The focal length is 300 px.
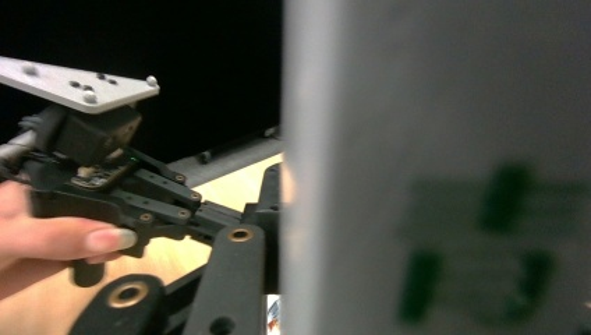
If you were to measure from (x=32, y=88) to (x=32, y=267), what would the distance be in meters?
0.115

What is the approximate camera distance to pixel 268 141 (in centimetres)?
176.3

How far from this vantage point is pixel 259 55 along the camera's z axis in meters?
1.381

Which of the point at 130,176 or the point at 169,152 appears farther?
the point at 169,152

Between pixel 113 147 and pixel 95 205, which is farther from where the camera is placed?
pixel 113 147

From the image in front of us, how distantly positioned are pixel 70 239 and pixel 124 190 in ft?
0.166

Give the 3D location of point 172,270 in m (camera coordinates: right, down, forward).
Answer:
(-0.129, 0.109, 0.320)

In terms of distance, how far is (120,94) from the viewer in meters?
0.175

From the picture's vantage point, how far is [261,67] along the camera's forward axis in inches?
55.73

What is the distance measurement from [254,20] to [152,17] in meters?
0.410

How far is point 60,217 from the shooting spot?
0.538ft

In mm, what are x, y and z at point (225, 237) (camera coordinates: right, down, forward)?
(-18, 19, 80)

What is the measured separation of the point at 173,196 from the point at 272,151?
145.0 cm

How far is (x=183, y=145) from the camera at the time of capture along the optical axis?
4.556 feet

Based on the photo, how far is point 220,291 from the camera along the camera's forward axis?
0.063m

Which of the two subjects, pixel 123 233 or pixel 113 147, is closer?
pixel 123 233

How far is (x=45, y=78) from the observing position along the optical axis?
0.528ft
